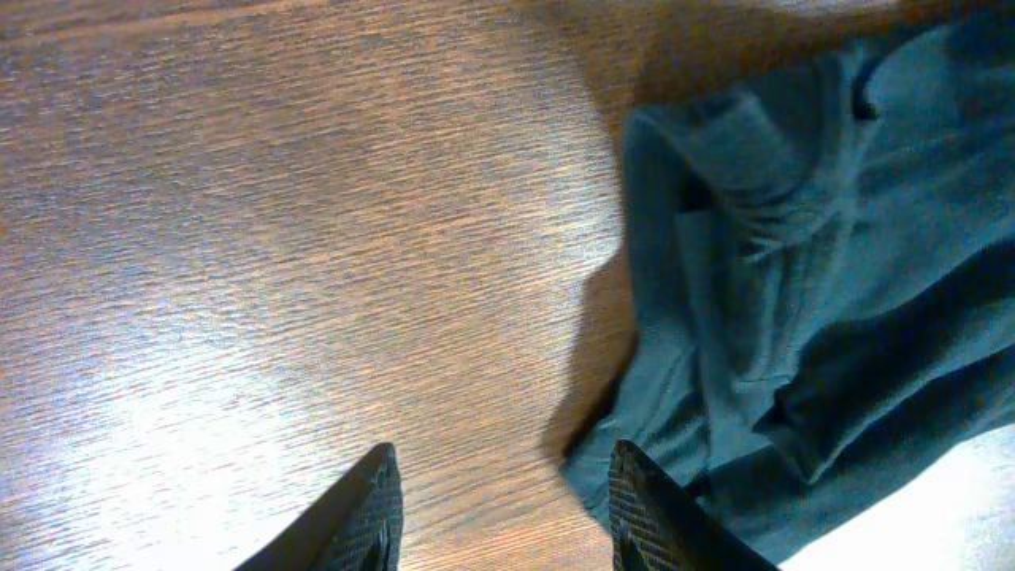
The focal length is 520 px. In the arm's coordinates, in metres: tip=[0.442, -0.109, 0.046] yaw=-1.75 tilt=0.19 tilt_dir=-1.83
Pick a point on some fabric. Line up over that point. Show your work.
Fabric: at (819, 184)
Spot straight below the gripper: (468, 318)
Offset right in the picture ≈ 0.089 m
Offset up in the picture ≈ 0.038 m
Picture right, in the arm's axes = (cos(yaw), sin(yaw)) = (cos(-1.75), sin(-1.75)) = (-0.178, -0.984)
Picture up, in the arm's axes = (-sin(yaw), cos(yaw)) = (0.984, -0.178)
Move = offset right * picture right + offset up * picture up = 0.089 * (-0.178, -0.984) + 0.038 * (0.984, -0.178) = (0.022, -0.094) m
Target = tip + move = (0.442, -0.109) + (0.022, -0.094) = (0.464, -0.203) m
Distance to move = sqrt(0.022^2 + (-0.094)^2) = 0.097 m
Lined up before the move (within 0.02 m)? 0.097 >= 0.02, so no
